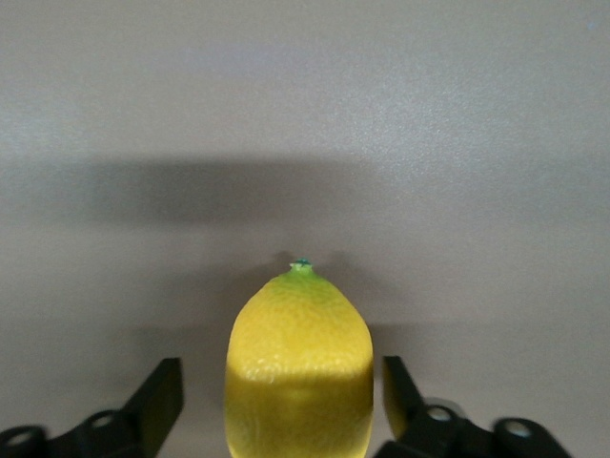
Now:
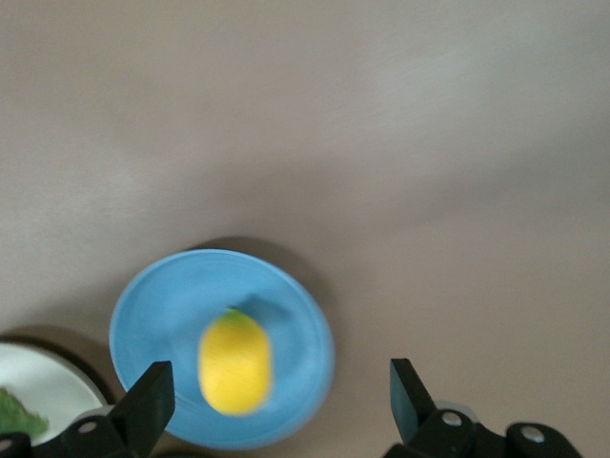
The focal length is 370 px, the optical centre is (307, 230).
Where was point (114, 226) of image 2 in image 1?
out of view
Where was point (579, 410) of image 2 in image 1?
out of view
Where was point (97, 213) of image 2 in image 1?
out of view
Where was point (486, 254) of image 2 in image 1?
[74, 325]
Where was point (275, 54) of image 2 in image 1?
out of view
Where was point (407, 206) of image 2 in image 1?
out of view
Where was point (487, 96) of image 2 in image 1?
[115, 43]
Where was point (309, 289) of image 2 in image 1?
out of view
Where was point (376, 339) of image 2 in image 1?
out of view
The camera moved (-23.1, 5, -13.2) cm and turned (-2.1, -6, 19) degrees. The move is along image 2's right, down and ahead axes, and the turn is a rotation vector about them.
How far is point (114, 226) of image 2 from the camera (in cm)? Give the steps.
Same point in image 1: out of view, so can't triangulate
Depth ≈ 33.5 cm
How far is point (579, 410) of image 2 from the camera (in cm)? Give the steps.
Same point in image 1: out of view, so can't triangulate
Depth ≈ 34.9 cm
